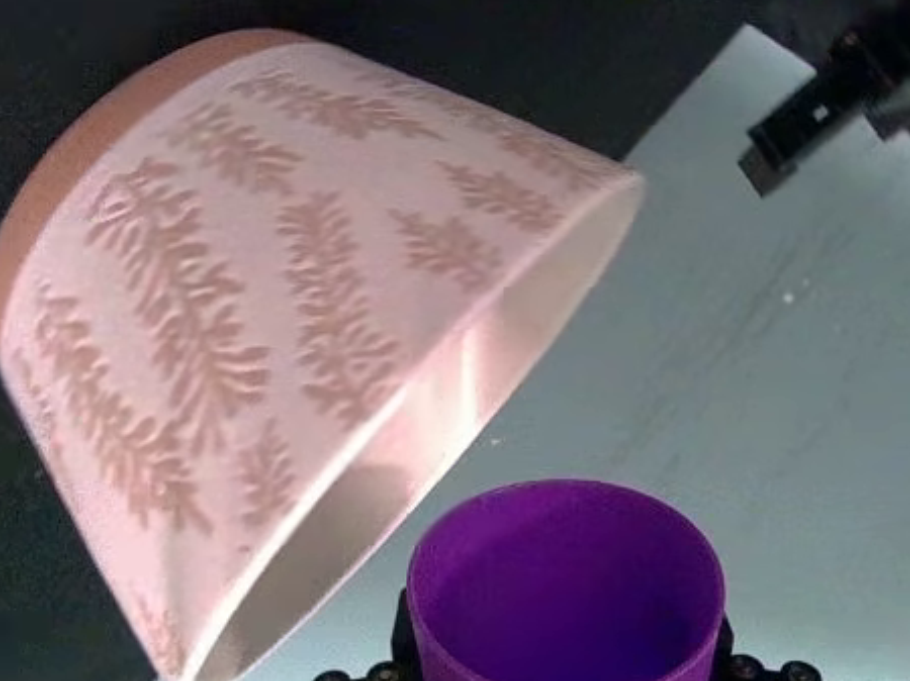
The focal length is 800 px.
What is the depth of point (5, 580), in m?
0.241
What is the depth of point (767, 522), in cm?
80.1
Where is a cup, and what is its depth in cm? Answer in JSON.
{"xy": [569, 597], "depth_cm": 16.4}
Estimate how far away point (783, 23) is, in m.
0.817
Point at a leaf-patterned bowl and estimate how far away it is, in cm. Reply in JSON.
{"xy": [276, 277], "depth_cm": 11.3}
